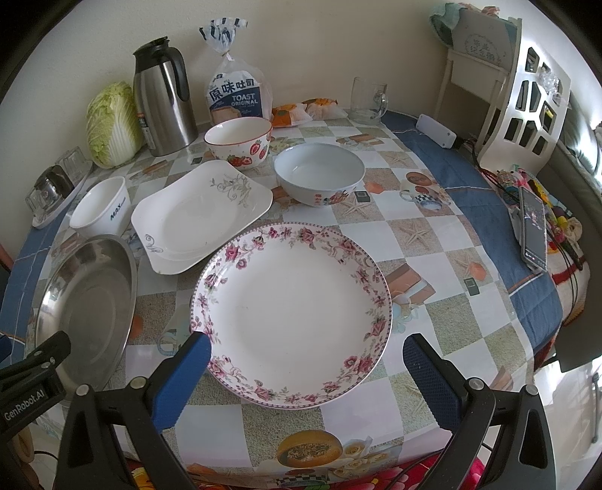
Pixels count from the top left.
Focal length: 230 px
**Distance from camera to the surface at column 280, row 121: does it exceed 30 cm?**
Yes.

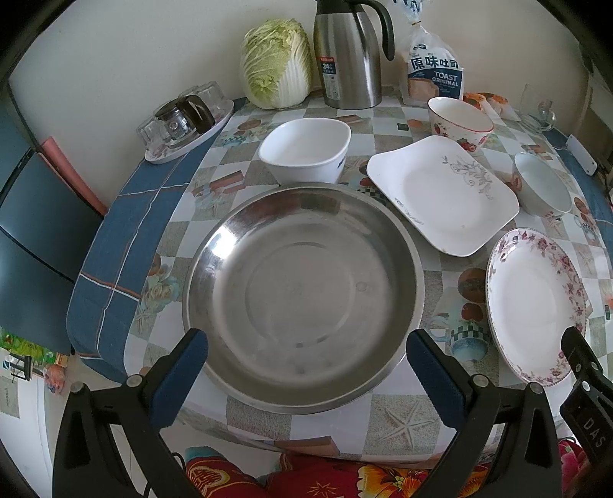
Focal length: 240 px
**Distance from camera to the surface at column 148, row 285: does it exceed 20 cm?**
Yes.

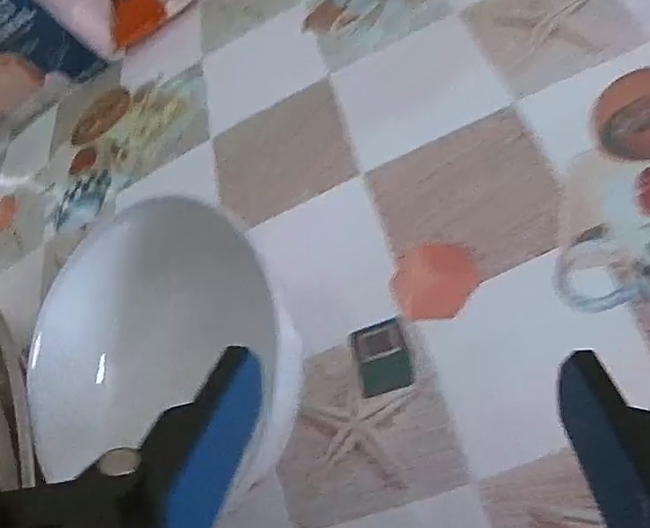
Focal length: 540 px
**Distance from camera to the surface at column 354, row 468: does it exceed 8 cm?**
Yes.

